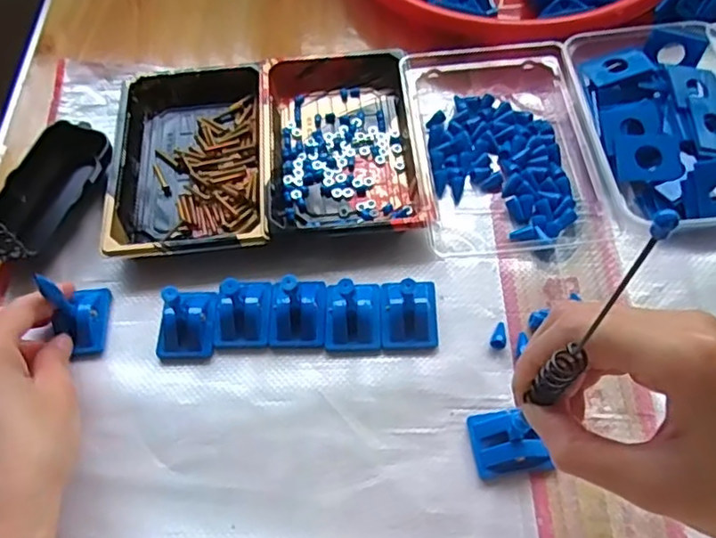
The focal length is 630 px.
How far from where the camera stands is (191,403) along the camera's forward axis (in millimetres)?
371

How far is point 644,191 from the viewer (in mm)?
419

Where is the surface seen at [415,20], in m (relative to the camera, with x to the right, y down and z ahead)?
(0.046, -0.199, 0.501)

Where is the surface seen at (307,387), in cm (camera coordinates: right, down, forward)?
(-3.0, 7.0, 37.0)

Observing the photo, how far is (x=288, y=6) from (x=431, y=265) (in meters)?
0.288

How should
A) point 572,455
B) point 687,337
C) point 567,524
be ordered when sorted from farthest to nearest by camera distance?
point 567,524
point 572,455
point 687,337

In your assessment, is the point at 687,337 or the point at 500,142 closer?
the point at 687,337

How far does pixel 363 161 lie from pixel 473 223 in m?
0.092

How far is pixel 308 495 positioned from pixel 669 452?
18.8 centimetres

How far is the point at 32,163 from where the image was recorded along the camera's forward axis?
44.4 cm

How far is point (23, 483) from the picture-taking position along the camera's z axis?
0.929ft

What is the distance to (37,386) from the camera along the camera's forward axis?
1.057ft

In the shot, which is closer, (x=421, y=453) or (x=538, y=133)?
(x=421, y=453)

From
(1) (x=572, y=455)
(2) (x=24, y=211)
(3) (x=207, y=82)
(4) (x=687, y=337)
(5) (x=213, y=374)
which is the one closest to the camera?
(4) (x=687, y=337)

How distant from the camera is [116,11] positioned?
56.4cm

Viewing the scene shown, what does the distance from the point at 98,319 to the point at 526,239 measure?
0.279m

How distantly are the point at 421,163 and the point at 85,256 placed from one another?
9.50 inches

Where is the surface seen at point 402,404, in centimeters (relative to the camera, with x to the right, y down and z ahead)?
(2.6, 7.9, 36.4)

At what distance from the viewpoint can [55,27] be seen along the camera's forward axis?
55.4 centimetres

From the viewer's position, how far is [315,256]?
1.384 feet

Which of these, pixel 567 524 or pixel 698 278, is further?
pixel 698 278

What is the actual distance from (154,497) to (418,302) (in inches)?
7.29

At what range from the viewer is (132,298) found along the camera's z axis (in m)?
0.414
